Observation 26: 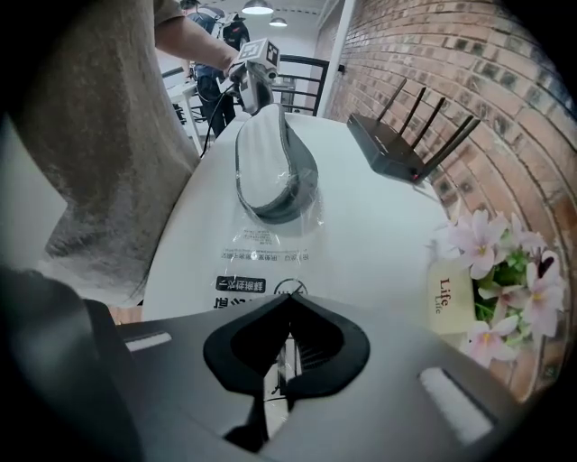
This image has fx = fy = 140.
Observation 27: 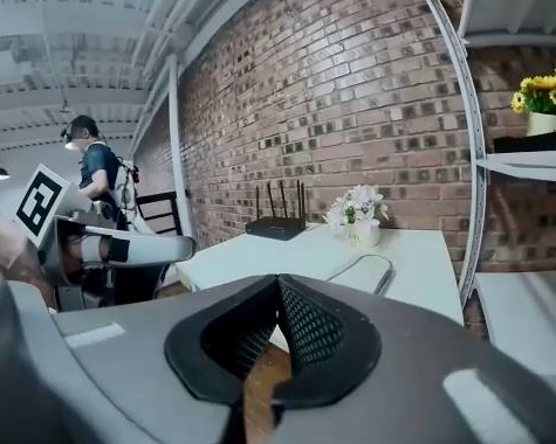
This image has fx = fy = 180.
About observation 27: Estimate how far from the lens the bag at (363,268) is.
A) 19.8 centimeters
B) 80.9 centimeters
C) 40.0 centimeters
C
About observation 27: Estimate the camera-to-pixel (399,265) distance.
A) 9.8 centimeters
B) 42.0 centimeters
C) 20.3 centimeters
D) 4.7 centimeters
B
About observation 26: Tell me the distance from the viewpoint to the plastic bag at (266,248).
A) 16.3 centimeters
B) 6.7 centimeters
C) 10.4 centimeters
A
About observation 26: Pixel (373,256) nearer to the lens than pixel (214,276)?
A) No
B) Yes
A
